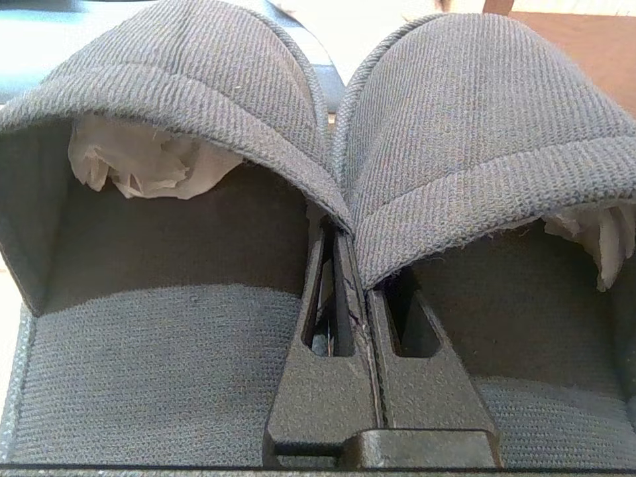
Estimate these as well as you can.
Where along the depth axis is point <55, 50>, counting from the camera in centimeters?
About 58.6 centimeters from the camera.

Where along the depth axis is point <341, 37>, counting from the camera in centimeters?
About 57.3 centimeters from the camera.

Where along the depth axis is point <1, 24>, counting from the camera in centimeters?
About 58.4 centimeters from the camera.

